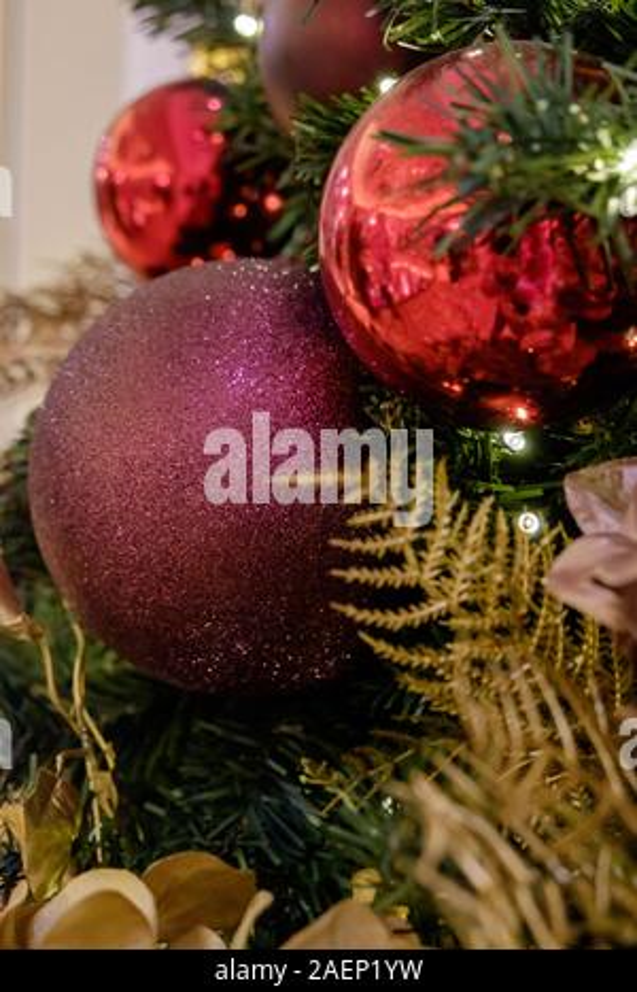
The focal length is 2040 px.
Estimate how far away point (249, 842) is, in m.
0.711
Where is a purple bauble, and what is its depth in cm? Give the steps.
Position in the image: (162, 466)
Edges: (196, 270), (196, 687)
Apparent size = 687 - 270 = 417 px
True size ≈ 14.6 cm
Depth = focal length · true size / apparent size = 2040 · 14.6 / 417 = 71.4 cm
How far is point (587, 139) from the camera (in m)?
0.592
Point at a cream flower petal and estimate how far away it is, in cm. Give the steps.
Position in the image: (98, 914)
Edges: (30, 925), (153, 905)
Apparent size = √((153 - 30)² + (925 - 905)²) = 125 px
True size ≈ 3.6 cm
Depth = focal length · true size / apparent size = 2040 · 3.6 / 125 = 58.8 cm
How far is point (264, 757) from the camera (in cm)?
75.6
